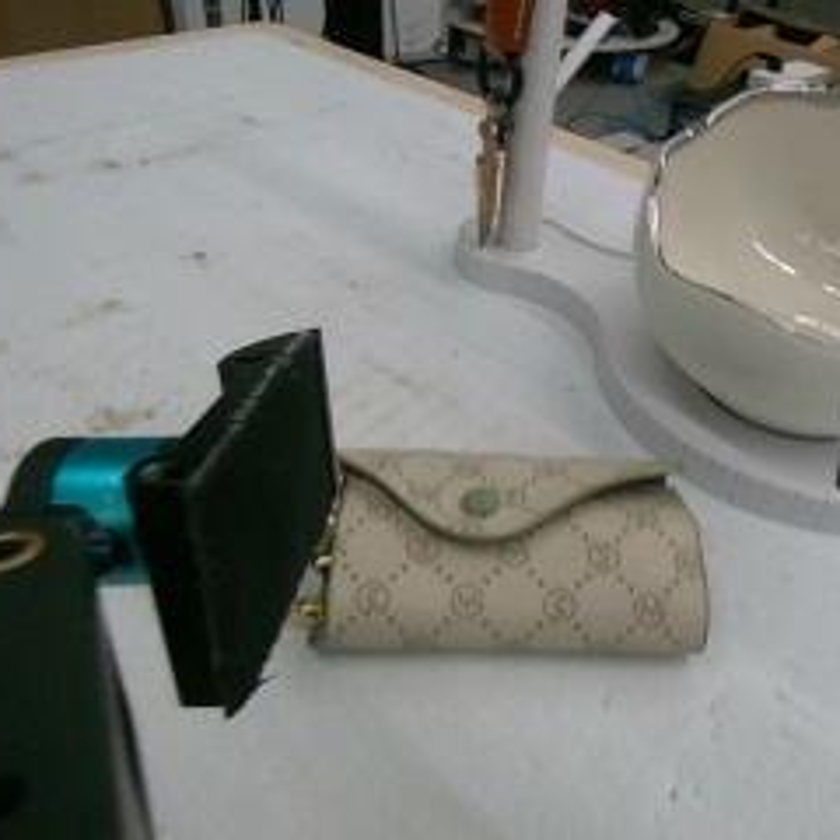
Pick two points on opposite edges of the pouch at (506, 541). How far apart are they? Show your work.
Real size ≈ 5.6 cm
Opposite edges: (505, 651), (508, 455)
Size in pixels = √((508 - 505)² + (651 - 455)²) = 196 px
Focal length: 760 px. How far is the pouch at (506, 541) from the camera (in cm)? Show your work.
Depth = focal length · real size / size in pixels = 760 · 5.6 / 196 = 21.7 cm
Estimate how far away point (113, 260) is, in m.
0.342
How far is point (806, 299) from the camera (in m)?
0.297
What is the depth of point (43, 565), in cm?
6.5
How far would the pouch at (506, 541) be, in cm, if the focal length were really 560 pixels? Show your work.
Depth = focal length · real size / size in pixels = 560 · 5.6 / 196 = 16.0 cm
